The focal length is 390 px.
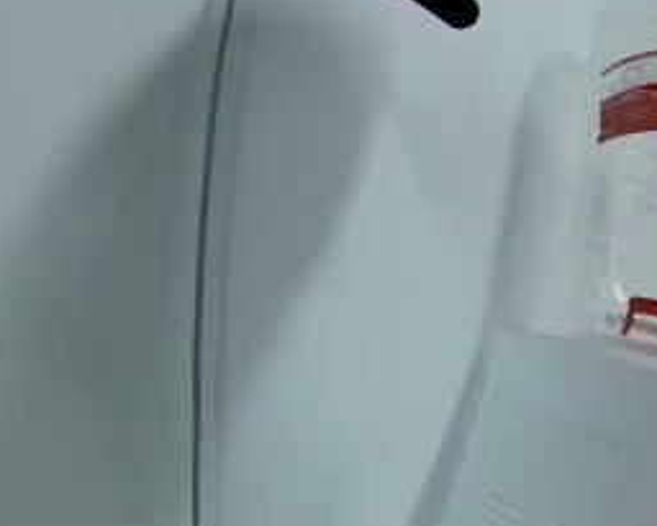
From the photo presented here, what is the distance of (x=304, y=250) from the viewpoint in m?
0.336

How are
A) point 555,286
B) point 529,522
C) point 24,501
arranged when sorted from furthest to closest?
point 555,286 → point 529,522 → point 24,501

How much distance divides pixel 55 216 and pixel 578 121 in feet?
1.990

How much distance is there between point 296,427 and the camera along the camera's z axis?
33.3cm

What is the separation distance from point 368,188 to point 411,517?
0.375 meters

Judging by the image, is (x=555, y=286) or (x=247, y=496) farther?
(x=555, y=286)

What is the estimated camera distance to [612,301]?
0.444 metres

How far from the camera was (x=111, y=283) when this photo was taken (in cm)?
27.1

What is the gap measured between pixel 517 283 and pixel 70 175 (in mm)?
458

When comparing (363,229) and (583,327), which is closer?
(363,229)

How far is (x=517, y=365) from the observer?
381 mm

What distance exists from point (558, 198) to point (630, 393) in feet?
0.932

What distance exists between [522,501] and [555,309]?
257 mm

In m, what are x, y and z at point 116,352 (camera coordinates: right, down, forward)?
(-0.164, 0.062, 0.270)

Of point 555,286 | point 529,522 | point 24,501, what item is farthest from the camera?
point 555,286

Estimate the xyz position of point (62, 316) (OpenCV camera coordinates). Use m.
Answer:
(-0.198, 0.031, 0.255)

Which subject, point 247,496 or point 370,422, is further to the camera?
point 370,422

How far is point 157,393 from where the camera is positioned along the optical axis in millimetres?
282

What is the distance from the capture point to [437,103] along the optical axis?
0.392m

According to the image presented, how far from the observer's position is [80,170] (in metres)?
0.263

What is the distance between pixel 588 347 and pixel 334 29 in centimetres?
36.6

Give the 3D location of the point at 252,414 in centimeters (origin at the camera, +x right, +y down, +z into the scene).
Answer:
(-6.7, 13.1, 31.6)

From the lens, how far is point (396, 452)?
38.0cm
